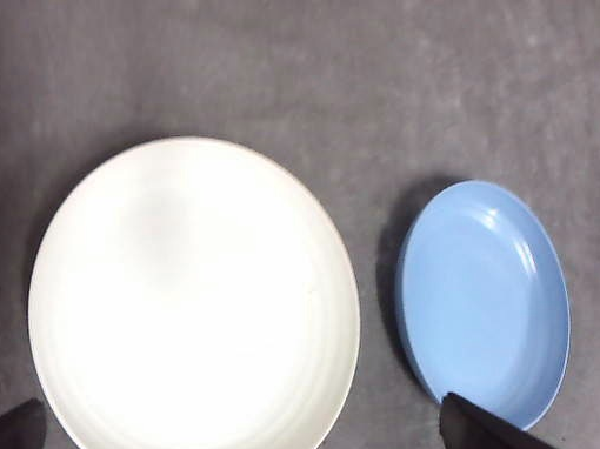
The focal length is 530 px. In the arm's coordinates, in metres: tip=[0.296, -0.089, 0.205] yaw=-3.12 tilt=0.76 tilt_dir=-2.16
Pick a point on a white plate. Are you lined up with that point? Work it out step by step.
White plate: pixel (195, 306)
Spot straight below the gripper: (85, 415)
Gap right in the picture: about 0.062 m
Gap up in the picture: about 0.064 m
Picture right, in the arm's axes = (cos(yaw), sin(yaw)) = (cos(-3.12), sin(-3.12)) = (-1.000, -0.022)
Picture up, in the arm's axes = (-sin(yaw), cos(yaw)) = (0.022, -1.000)
Move = gap right * picture right + gap up * picture up = 0.062 * (-1.000, -0.022) + 0.064 * (0.022, -1.000) = (-0.061, -0.065) m
Target = tip + move = (0.296, -0.089) + (-0.061, -0.065) = (0.235, -0.154) m
Distance to move = sqrt((-0.061)^2 + (-0.065)^2) = 0.089 m
Lined up (within 0.02 m)? 0.089 >= 0.02, so no
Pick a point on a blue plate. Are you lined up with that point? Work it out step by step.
Blue plate: pixel (480, 287)
Spot straight below the gripper: (85, 415)
Gap right in the picture: about 0.317 m
Gap up in the picture: about 0.102 m
Picture right, in the arm's axes = (cos(yaw), sin(yaw)) = (cos(-3.12), sin(-3.12)) = (-1.000, -0.022)
Picture up, in the arm's axes = (-sin(yaw), cos(yaw)) = (0.022, -1.000)
Move = gap right * picture right + gap up * picture up = 0.317 * (-1.000, -0.022) + 0.102 * (0.022, -1.000) = (-0.315, -0.109) m
Target = tip + move = (0.296, -0.089) + (-0.315, -0.109) = (-0.019, -0.198) m
Distance to move = sqrt((-0.315)^2 + (-0.109)^2) = 0.333 m
Lined up (within 0.02 m)? 0.333 >= 0.02, so no
